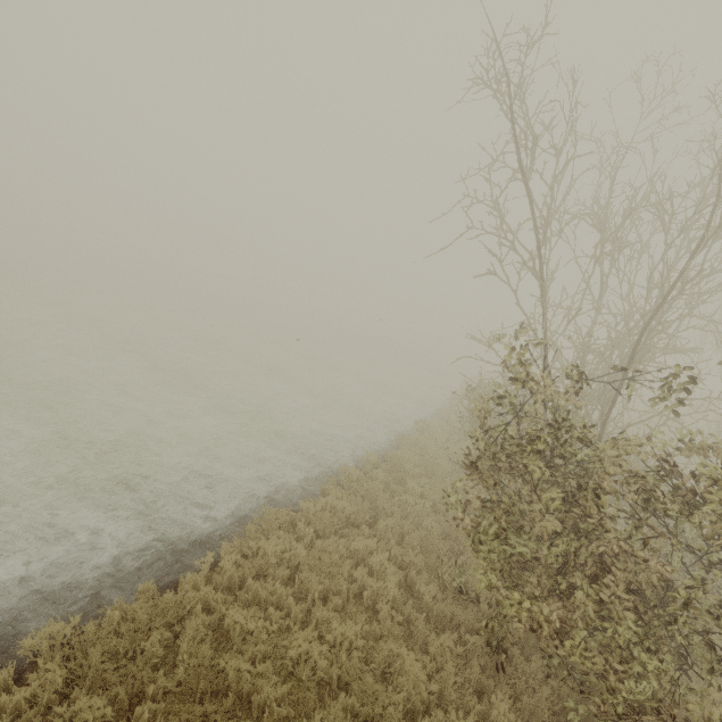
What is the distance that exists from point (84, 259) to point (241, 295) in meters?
22.0

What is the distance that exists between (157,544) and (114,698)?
119 inches

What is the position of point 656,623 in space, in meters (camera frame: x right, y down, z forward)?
(3.92, 3.49, 4.81)

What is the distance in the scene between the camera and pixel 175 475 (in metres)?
9.96

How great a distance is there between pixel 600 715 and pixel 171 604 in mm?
6019

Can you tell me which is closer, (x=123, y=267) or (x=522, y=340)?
(x=123, y=267)

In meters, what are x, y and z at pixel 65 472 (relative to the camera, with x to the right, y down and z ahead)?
(-7.56, 2.86, 9.32)

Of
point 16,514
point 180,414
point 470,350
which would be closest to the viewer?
point 16,514

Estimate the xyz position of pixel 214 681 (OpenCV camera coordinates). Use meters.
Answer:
(-2.00, 4.39, 4.97)

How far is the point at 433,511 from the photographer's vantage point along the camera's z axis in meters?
10.5

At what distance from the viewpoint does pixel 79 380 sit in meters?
14.7

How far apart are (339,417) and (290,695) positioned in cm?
1171

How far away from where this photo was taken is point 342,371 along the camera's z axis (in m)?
25.1

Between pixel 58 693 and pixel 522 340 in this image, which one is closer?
pixel 58 693

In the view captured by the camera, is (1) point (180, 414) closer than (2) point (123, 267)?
Yes

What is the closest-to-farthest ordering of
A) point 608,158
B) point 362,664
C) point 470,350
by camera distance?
1. point 362,664
2. point 608,158
3. point 470,350

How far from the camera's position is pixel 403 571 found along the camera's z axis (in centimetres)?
800

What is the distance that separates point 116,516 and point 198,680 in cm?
445

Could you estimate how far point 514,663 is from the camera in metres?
6.26

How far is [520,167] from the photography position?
6.67 meters

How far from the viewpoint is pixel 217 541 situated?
7.72 meters

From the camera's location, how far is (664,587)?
577 cm
